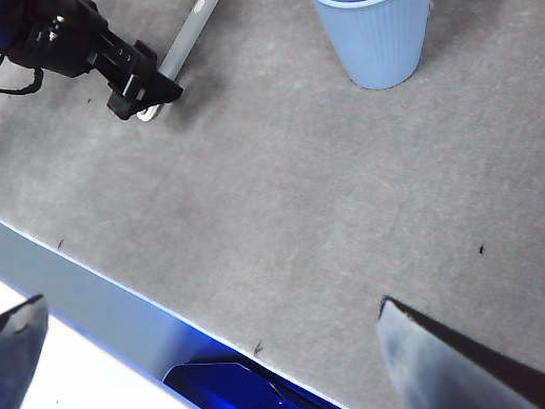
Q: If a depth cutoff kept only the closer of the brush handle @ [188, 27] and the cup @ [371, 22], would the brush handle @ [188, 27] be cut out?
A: yes
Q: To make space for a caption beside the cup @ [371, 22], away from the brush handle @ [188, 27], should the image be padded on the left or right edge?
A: right
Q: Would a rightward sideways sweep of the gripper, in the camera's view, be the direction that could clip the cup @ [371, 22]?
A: yes
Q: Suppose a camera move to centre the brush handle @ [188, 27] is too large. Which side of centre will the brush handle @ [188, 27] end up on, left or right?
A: right
